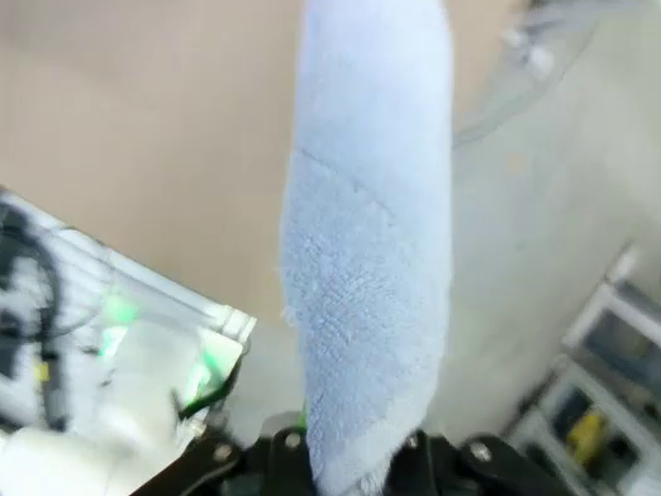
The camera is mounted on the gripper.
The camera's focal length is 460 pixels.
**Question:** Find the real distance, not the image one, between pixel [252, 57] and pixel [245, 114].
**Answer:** 65 millimeters.

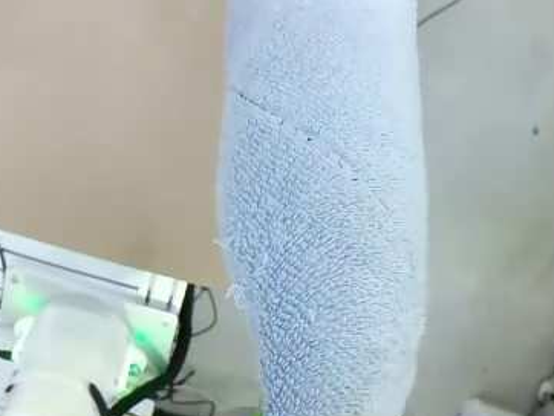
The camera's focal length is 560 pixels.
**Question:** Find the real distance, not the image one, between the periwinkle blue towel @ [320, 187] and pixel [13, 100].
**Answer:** 470 millimeters.

